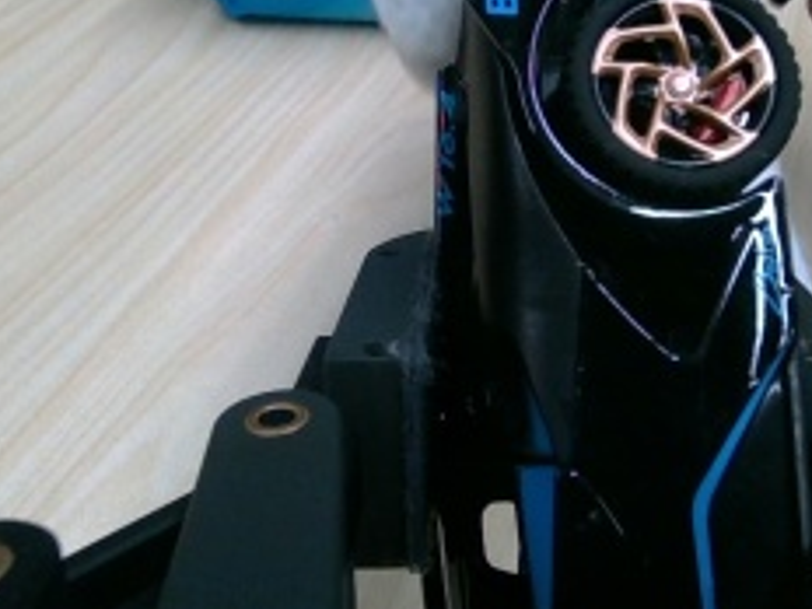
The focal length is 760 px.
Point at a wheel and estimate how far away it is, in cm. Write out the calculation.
Position in the image: (673, 110)
Opposite edges: (574, 38), (781, 142)
Size in the image = sqrt((781 - 574)^2 + (142 - 38)^2) = 232 px
True size ≈ 2.2 cm
Distance from the camera = focal length * true size / size in the image = 760 * 2.2 / 232 = 7.2 cm
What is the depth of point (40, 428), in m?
0.187
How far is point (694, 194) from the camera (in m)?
0.071
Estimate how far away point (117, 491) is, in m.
0.178
